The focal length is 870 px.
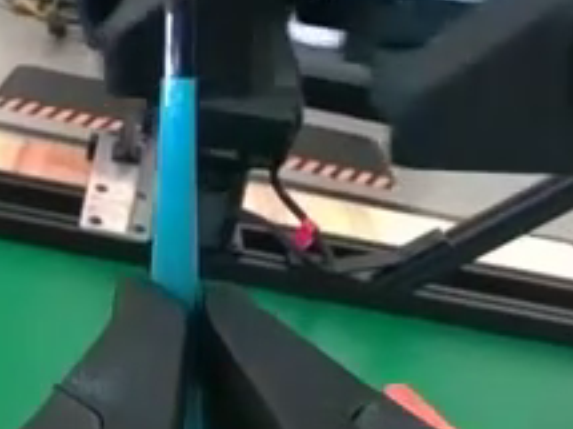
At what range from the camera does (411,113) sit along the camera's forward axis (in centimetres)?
11.9

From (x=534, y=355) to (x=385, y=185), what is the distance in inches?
93.00

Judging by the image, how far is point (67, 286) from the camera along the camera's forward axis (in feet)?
1.783

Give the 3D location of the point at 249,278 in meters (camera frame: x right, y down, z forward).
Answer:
(-0.028, 0.044, 0.608)

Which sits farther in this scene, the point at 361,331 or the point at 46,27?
the point at 46,27

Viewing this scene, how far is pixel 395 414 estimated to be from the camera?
2.94 inches

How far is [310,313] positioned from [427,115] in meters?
0.485

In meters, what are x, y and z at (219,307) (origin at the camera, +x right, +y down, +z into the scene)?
(-0.008, 0.010, 0.097)

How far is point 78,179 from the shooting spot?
2.199 ft

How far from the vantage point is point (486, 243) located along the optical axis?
0.618 m

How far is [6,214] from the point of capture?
577 mm

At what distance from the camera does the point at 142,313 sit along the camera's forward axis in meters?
0.095

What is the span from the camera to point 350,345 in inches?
22.74

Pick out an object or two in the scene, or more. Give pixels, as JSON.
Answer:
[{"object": "teal-handled fork", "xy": [171, 161]}]

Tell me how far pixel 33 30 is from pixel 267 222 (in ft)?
10.692

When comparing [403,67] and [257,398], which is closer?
[257,398]

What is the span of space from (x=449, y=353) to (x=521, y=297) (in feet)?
0.350

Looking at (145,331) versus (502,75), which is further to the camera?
(502,75)
